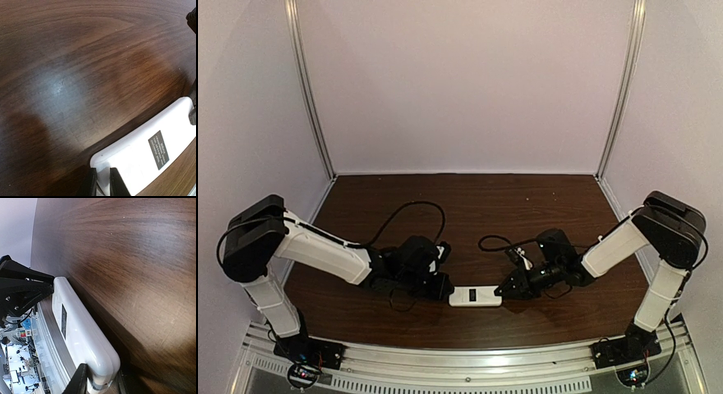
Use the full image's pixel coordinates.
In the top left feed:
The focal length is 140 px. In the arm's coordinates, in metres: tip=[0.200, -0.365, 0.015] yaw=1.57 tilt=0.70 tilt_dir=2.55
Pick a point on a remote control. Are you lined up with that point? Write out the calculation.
Remote control: pixel (147, 150)
Spot straight below the gripper: (103, 173)
Offset right in the picture: about 0.039 m
Offset up in the picture: about 0.013 m
Picture right, in the arm's axes = (cos(yaw), sin(yaw)) = (cos(1.57), sin(1.57)) = (0.001, 1.000)
Picture up, in the arm's axes = (-sin(yaw), cos(yaw)) = (-1.000, 0.001)
Move = offset right * picture right + offset up * picture up = 0.039 * (0.001, 1.000) + 0.013 * (-1.000, 0.001) = (-0.013, 0.039) m
Target = tip + move = (0.200, -0.365) + (-0.013, 0.039) = (0.187, -0.326) m
Distance to move = sqrt((-0.013)^2 + 0.039^2) = 0.041 m
Lined up (within 0.02 m)? 0.041 >= 0.02, so no
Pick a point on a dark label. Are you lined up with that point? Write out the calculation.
Dark label: pixel (159, 149)
Spot straight below the gripper: (103, 173)
Offset right in the picture: about 0.053 m
Offset up in the picture: about 0.013 m
Picture right, in the arm's axes = (cos(yaw), sin(yaw)) = (cos(1.57), sin(1.57)) = (0.001, 1.000)
Picture up, in the arm's axes = (-sin(yaw), cos(yaw)) = (-1.000, 0.001)
Move = offset right * picture right + offset up * picture up = 0.053 * (0.001, 1.000) + 0.013 * (-1.000, 0.001) = (-0.013, 0.053) m
Target = tip + move = (0.200, -0.365) + (-0.013, 0.053) = (0.187, -0.312) m
Distance to move = sqrt((-0.013)^2 + 0.053^2) = 0.055 m
Lined up (within 0.02 m)? 0.055 >= 0.02, so no
